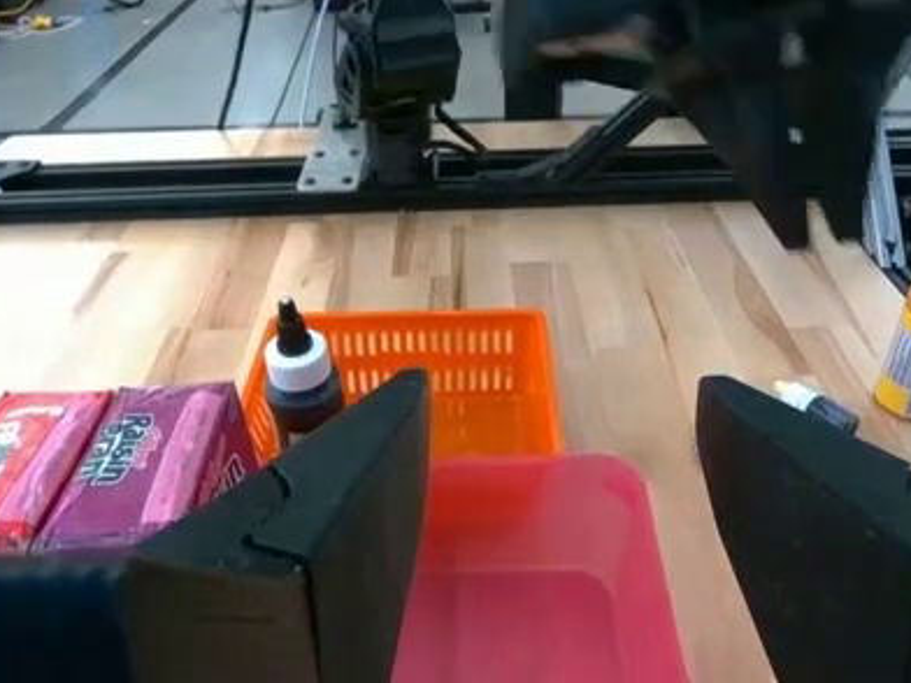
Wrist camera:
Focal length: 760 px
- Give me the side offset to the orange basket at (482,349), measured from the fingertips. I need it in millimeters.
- Left: 19 mm.
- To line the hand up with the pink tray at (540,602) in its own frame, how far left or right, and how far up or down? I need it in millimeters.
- Right: 9 mm, down: 197 mm.
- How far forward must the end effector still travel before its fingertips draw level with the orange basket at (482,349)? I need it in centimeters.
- ~28.3 cm.
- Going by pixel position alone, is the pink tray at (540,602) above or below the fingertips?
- Below.
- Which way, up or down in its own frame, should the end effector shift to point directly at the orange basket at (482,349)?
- Down.
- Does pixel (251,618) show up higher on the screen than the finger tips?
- No.
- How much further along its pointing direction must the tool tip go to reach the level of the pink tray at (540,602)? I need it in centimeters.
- ~16.7 cm.
